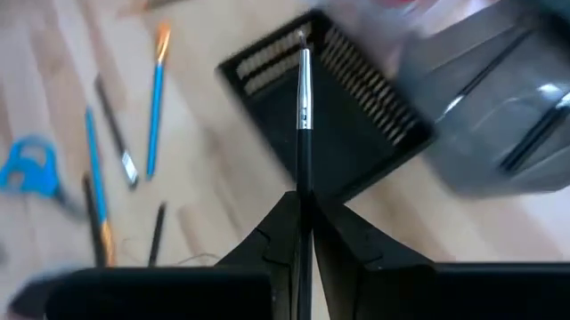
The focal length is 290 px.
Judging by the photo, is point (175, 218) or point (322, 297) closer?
point (322, 297)

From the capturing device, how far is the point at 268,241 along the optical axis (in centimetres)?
6.8

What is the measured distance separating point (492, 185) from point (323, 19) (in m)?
0.206

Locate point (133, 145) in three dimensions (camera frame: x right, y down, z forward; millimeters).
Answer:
(-153, -14, 296)

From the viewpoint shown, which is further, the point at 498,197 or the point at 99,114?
the point at 99,114

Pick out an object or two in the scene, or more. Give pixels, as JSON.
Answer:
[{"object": "thin black paintbrush", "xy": [303, 107]}]

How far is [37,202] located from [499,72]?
0.470 meters

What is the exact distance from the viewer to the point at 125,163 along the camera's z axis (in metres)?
0.289

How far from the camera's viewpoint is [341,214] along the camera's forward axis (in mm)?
83

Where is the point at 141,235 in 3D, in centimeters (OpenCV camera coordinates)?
(-13.1, 7.1, 26.7)

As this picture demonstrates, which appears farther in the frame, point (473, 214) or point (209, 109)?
point (209, 109)

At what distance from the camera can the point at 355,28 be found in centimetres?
24.3

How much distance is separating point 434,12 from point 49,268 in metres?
0.416

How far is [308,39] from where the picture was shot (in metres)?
0.275

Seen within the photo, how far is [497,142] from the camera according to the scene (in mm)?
257

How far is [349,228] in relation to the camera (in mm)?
75

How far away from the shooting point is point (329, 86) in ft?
0.946

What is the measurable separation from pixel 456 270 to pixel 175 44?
14.20 inches
